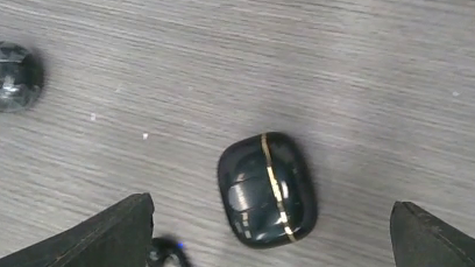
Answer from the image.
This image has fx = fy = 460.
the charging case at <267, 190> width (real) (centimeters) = 4.3
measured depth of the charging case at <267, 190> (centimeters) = 20.7
